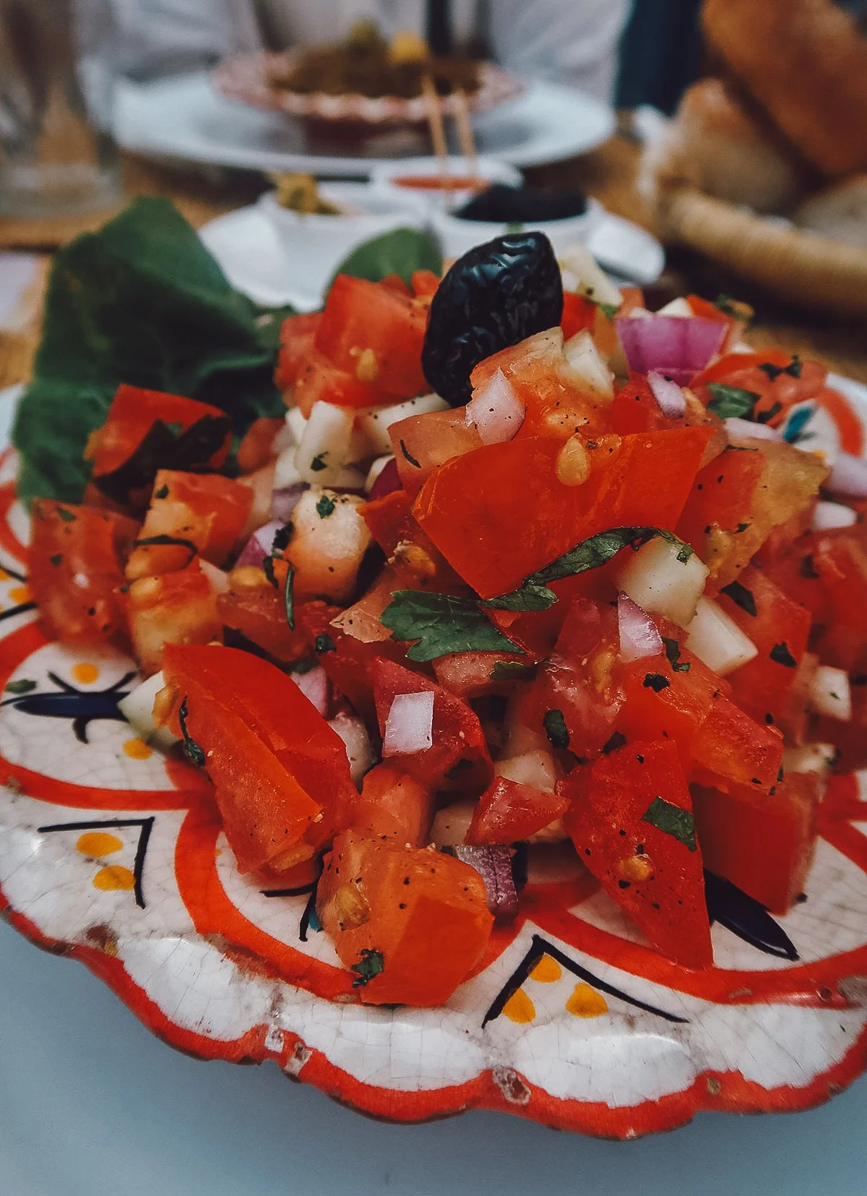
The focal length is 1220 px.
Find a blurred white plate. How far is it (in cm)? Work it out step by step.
Location: (288, 147)
Edges: (116, 126), (611, 133)
Size in pixels = √((611 − 116)² + (133 − 126)²) = 495 px
Real size ≈ 25.6 cm
Distance from the camera = focal length × real size / size in pixels = 1220 × 25.6 / 495 = 63.1 cm
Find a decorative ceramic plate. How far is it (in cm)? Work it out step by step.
Location: (350, 105)
Edges: (215, 84), (519, 93)
Size in pixels = √((519 − 215)² + (93 − 84)²) = 304 px
Real size ≈ 14.6 cm
Distance from the camera = focal length × real size / size in pixels = 1220 × 14.6 / 304 = 58.6 cm
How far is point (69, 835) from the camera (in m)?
0.215
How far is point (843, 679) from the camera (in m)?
0.247
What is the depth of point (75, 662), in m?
0.254
